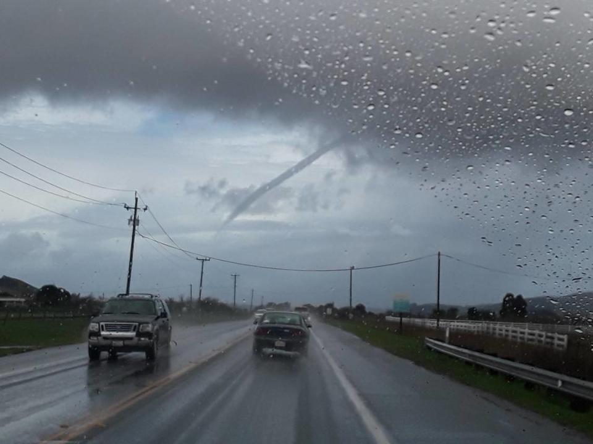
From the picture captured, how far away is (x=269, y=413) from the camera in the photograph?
11.3m

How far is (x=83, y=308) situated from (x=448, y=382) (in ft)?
159

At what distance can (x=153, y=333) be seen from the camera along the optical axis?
19828 millimetres

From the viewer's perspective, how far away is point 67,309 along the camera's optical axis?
59656mm

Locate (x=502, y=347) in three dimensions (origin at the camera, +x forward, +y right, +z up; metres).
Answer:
(24.66, 6.73, -4.11)

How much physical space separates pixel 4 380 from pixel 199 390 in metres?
3.85

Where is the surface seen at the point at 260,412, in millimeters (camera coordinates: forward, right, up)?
(11352, -534, -2866)

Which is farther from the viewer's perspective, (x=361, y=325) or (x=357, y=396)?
(x=361, y=325)

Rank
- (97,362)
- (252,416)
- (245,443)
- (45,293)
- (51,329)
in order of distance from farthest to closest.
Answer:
1. (45,293)
2. (51,329)
3. (97,362)
4. (252,416)
5. (245,443)

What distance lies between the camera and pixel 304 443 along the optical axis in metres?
9.05

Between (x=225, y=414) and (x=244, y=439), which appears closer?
(x=244, y=439)

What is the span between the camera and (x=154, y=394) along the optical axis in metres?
12.8

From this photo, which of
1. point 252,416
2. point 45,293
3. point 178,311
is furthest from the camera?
point 178,311

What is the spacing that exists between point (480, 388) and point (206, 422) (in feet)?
25.0

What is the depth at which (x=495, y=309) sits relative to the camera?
91.1 feet

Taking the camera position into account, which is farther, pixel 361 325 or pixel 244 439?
pixel 361 325

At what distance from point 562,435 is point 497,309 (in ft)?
58.7

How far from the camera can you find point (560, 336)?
22797 mm

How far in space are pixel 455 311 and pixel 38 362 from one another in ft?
104

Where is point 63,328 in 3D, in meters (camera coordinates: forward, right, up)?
(38.12, -11.75, -5.38)

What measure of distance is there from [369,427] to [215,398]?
3.37 metres

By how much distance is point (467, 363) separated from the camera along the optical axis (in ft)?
69.5

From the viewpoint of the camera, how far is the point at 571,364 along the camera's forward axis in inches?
664
